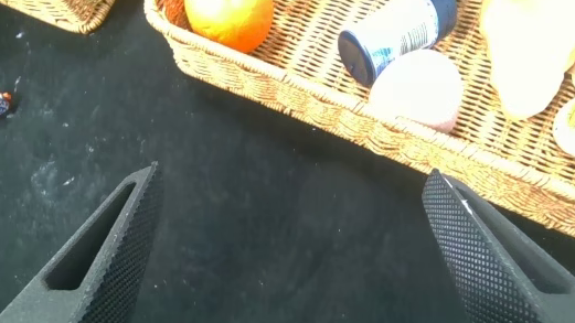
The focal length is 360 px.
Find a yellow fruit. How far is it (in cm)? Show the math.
Position in the image: (229, 17)
Endpoints: (190, 23), (270, 23)
Size in the image = 270 − 190 = 80 px
Real size ≈ 6.5 cm
Distance from the camera = focal length × real size / size in the image = 360 × 6.5 / 80 = 29.2 cm
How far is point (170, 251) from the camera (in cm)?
30.5
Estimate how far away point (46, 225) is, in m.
0.325
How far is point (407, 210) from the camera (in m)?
0.288
